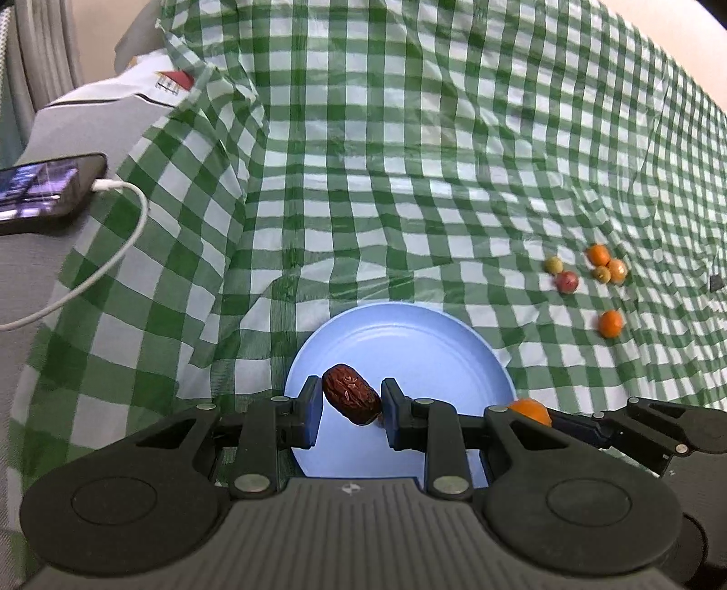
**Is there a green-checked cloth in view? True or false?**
True.

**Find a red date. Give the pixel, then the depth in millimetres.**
(351, 400), 143 mm

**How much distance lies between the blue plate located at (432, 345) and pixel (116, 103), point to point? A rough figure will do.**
416 mm.

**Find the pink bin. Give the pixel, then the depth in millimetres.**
No pink bin in view.

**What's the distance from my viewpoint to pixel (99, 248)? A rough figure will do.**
184 mm.

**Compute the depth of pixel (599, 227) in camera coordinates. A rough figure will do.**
494 mm.

